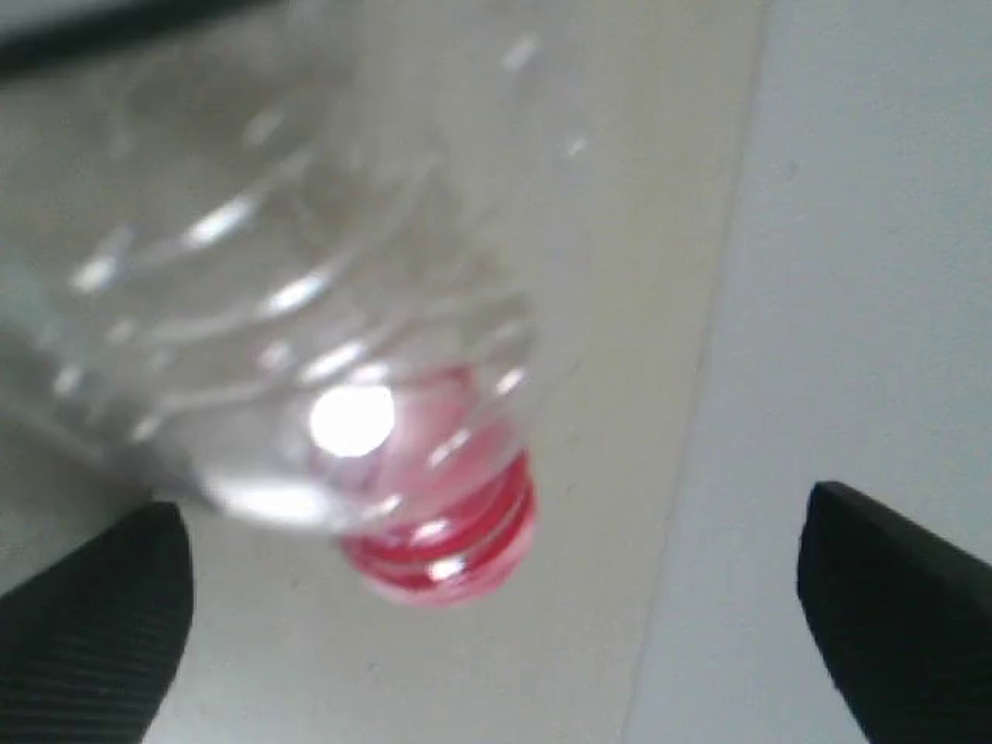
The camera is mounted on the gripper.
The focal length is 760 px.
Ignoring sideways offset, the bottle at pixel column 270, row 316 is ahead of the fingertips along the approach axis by 0.01 metres.
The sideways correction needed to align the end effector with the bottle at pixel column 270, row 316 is 0.04 metres left.
